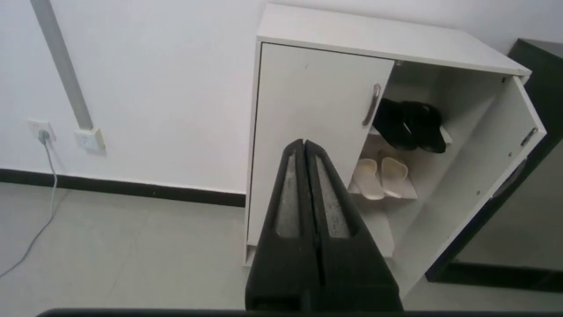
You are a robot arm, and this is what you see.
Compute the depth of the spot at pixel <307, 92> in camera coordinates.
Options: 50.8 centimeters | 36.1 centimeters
50.8 centimeters
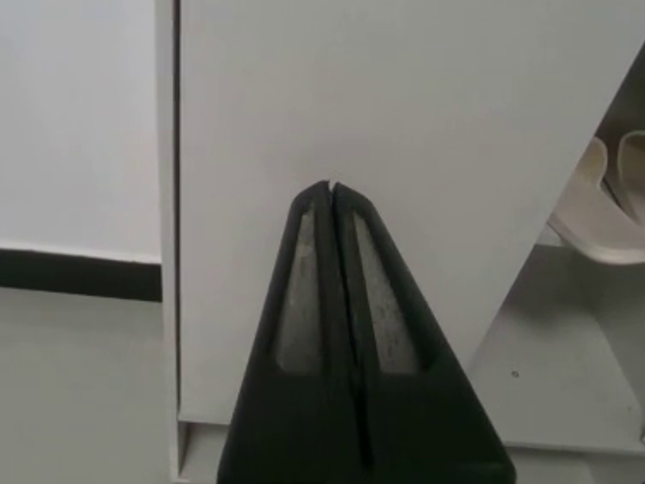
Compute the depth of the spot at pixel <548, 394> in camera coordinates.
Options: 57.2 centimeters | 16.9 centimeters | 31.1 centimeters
57.2 centimeters
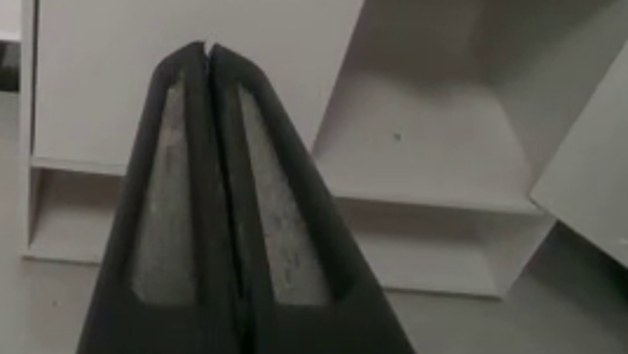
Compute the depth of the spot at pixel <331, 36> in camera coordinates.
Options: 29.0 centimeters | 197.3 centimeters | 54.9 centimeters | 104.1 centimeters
54.9 centimeters
